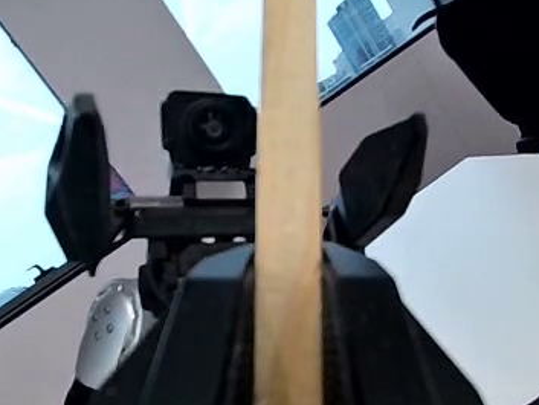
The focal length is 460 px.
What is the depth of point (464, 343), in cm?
42.6
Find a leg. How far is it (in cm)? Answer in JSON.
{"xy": [289, 86], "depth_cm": 9.4}
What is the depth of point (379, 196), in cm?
17.4
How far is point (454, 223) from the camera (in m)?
0.661
